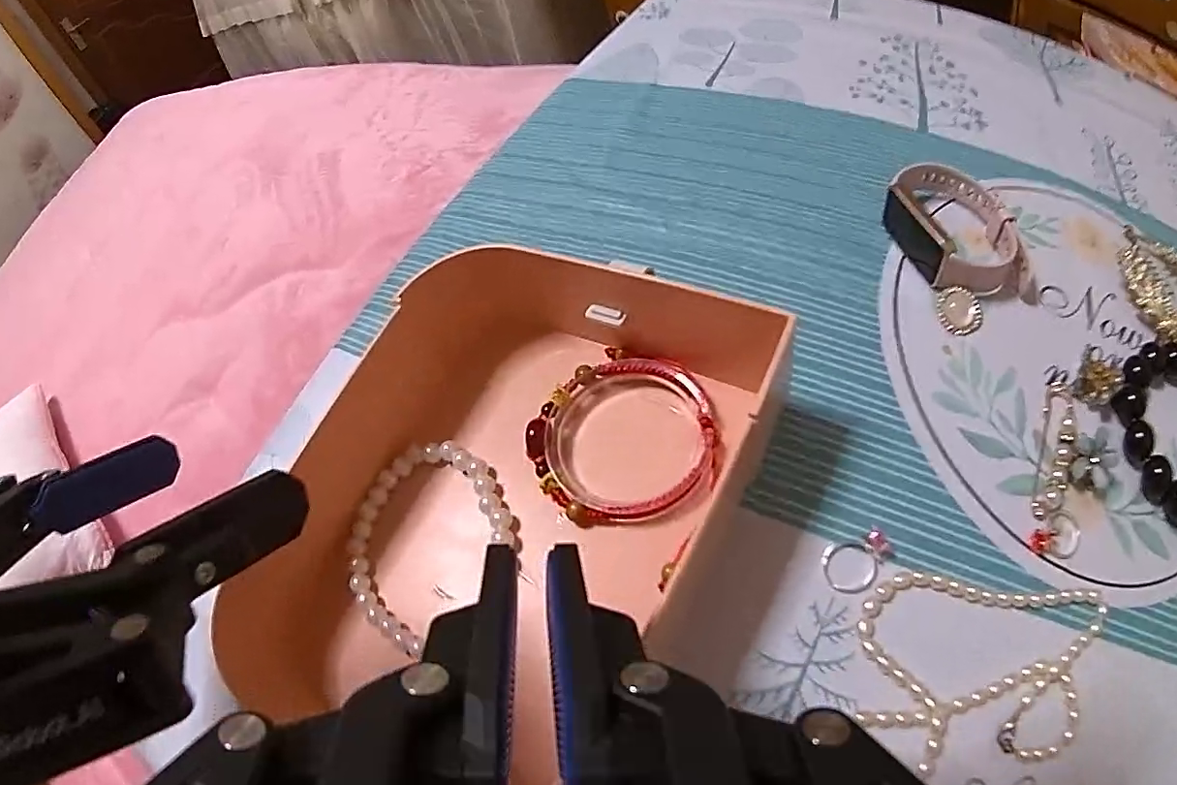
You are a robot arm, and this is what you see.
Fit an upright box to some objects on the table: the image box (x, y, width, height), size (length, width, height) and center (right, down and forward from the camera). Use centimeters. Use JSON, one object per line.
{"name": "pink smartwatch", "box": [883, 164, 155, 170], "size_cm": [8.6, 7.3, 2.2], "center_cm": [16.7, -7.3, 21.1]}

